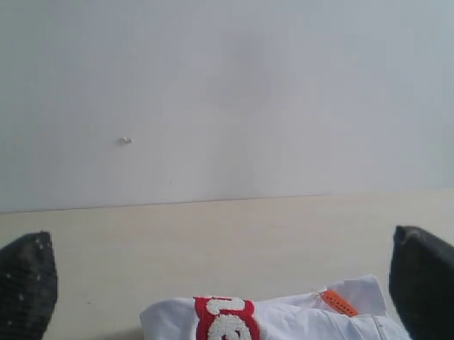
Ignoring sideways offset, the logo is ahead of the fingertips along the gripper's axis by 24.5 centimeters.
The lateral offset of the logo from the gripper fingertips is 0.9 centimeters right.
